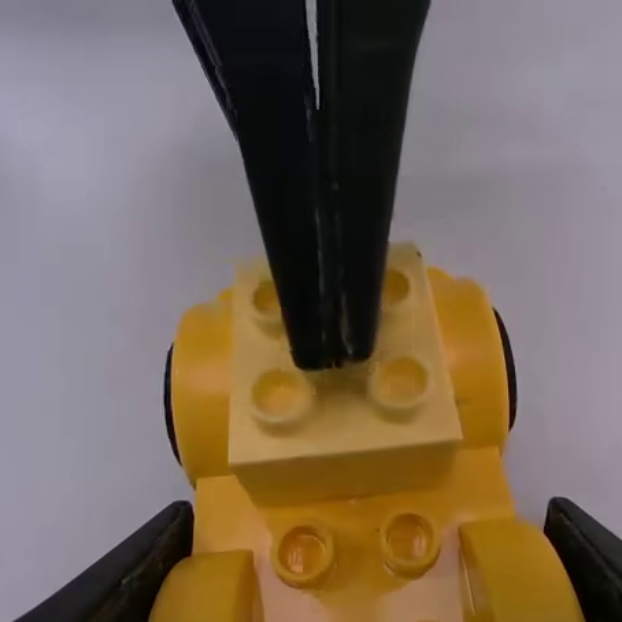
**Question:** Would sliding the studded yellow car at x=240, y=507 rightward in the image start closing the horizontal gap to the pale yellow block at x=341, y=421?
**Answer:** yes

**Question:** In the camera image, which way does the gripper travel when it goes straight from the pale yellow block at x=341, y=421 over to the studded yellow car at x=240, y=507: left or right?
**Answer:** left

